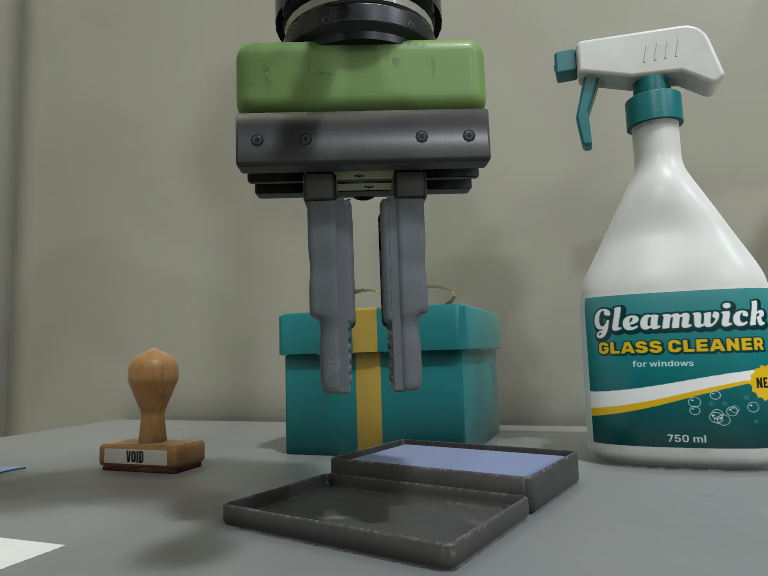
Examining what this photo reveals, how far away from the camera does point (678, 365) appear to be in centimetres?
32.7

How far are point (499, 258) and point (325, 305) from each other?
379 millimetres

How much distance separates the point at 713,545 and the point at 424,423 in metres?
0.20

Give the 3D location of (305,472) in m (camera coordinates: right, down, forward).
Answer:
(-0.047, 0.111, 0.349)

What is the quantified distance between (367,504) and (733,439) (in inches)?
8.09

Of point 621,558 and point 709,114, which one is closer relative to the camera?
point 621,558

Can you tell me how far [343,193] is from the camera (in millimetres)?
256

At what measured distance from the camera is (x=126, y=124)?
29.82 inches

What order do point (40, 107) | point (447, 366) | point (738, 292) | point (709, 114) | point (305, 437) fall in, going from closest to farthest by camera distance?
point (738, 292), point (447, 366), point (305, 437), point (709, 114), point (40, 107)

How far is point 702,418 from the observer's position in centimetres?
32.1

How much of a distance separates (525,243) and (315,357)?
0.838 ft

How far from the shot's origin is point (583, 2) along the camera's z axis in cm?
56.5

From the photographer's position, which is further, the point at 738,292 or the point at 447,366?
the point at 447,366

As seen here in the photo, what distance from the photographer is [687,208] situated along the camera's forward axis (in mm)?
342

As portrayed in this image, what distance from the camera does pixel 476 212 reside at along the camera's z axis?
583 mm

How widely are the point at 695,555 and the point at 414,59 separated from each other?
20.0cm

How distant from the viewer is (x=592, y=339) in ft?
1.16

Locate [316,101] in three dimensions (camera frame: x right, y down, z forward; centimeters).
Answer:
(-2.5, -6.9, 21.7)

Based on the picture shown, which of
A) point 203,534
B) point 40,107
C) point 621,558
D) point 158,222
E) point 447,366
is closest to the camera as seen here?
point 621,558

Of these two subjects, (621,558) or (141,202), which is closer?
(621,558)

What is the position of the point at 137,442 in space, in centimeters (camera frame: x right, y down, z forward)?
(-16.0, 10.0, 37.7)

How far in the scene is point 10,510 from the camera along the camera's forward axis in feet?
0.92

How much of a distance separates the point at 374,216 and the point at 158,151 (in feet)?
1.02
